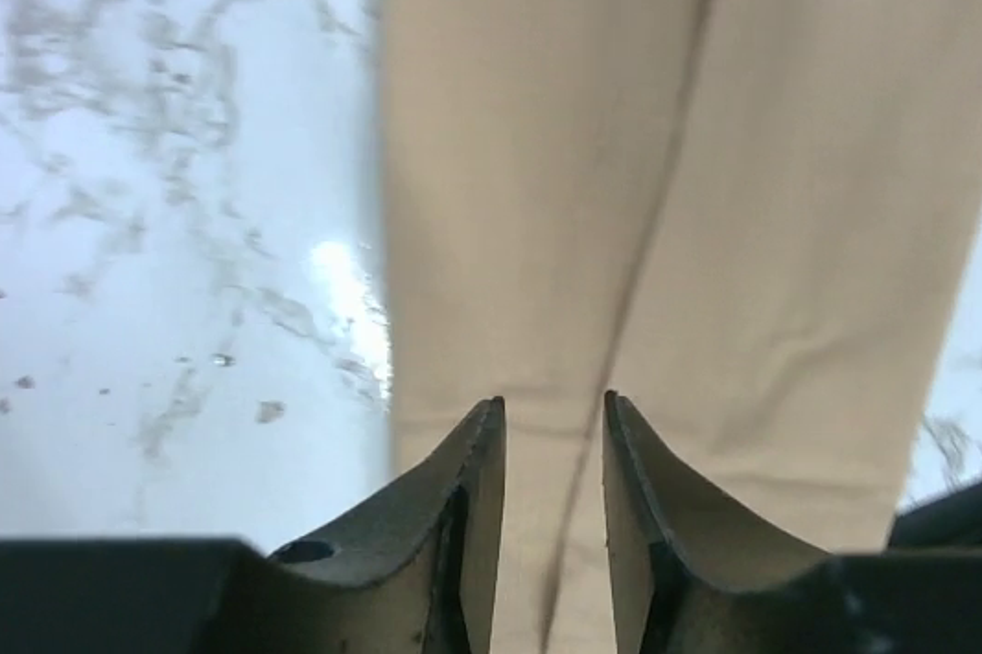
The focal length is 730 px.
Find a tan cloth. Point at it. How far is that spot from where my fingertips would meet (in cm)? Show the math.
Where the fingertips would meet: pixel (551, 415), depth ≈ 14.9 cm
Tan cloth: pixel (693, 115), depth ≈ 25.6 cm
Forward = object depth − fingertip depth = 25.6 − 14.9 = 10.7 cm
Right of the fingertips ≈ 4.9 cm
Down from the fingertips ≈ -9.3 cm
Distance = √(forward² + right² + down²) = √(10.7² + 4.9² + (-9.3)²) = 15.0 cm
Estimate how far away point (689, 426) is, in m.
0.28
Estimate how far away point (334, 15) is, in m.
0.24
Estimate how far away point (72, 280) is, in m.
0.25
